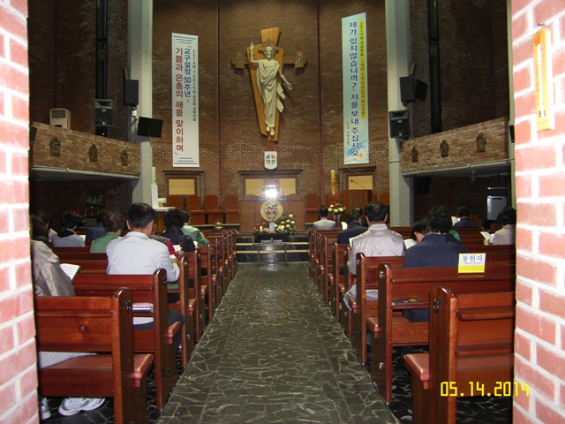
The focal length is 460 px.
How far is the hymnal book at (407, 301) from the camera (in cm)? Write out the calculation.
Endpoints: (392, 301), (427, 303)
Real size ≈ 24.9 cm
Size in the image = √((427 − 392)² + (303 − 301)²) = 35 px
Depth = focal length × real size / size in the image = 460 × 24.9 / 35 = 327.3 cm
